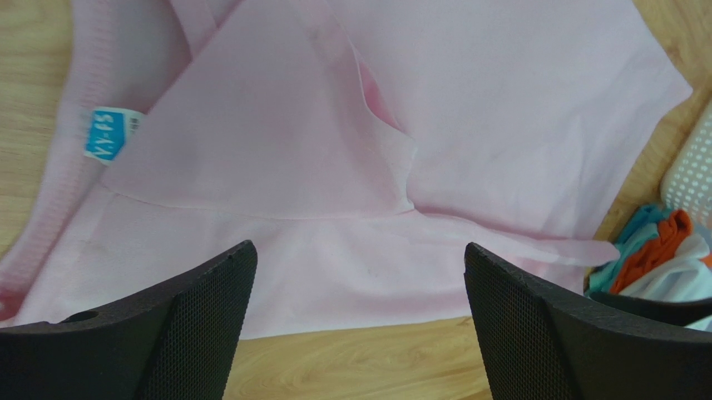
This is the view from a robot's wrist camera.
**Question:** Locate a blue label and estimate the distance from the camera (m).
**Answer:** (x=106, y=134), 0.154 m

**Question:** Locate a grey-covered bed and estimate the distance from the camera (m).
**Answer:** The camera can't see the grey-covered bed from here.

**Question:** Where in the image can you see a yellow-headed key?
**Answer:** I don't see any yellow-headed key in this image.

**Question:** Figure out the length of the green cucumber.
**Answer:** I can't answer that: there isn't a green cucumber in the photo.

